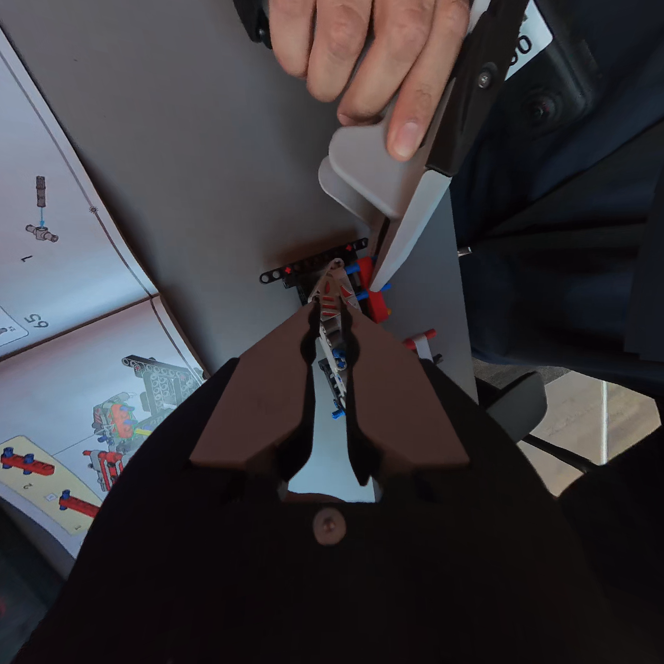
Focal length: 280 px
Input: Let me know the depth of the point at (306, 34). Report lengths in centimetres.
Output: 12.3cm
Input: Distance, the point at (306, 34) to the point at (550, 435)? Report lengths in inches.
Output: 78.7in
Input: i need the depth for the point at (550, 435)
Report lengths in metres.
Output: 1.541m
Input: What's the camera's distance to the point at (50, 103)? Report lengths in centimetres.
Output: 15.2cm
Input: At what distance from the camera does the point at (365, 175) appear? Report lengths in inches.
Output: 5.4in
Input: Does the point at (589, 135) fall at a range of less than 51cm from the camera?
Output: yes
